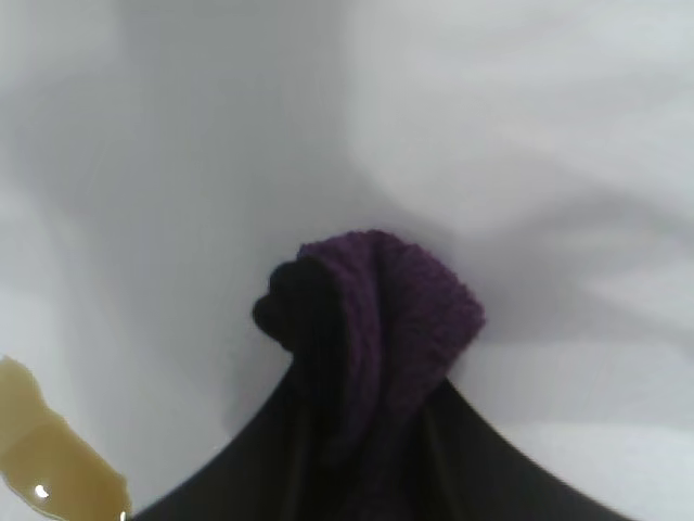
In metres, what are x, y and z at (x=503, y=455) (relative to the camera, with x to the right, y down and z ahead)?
(0.021, 0.029, 0.078)

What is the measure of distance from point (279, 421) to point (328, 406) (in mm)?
11

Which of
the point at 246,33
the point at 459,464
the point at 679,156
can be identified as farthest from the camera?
the point at 246,33

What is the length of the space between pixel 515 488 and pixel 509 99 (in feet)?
0.240

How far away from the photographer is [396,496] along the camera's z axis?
3.78 inches

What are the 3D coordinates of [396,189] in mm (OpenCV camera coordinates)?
(10, -13, 122)

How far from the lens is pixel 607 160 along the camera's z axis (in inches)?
4.24

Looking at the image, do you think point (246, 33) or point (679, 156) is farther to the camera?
point (246, 33)

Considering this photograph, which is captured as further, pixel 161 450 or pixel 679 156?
pixel 161 450

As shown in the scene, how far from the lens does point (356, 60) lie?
118 millimetres

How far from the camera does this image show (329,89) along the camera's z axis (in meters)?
0.122

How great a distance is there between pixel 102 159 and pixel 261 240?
48 millimetres

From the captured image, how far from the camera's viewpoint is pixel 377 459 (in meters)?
0.093

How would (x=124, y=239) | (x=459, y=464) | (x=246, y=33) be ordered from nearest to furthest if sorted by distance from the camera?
(x=459, y=464)
(x=246, y=33)
(x=124, y=239)

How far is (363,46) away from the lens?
0.384ft

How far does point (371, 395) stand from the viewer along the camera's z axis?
92 mm

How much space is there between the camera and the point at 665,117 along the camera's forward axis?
103 millimetres

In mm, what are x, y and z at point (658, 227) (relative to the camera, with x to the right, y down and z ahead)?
(59, -4, 108)

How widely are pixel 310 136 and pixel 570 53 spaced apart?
55mm

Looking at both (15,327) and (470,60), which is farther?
(15,327)

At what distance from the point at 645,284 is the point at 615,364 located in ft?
0.059

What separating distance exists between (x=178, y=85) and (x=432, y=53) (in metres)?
0.061

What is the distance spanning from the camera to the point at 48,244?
0.158 metres
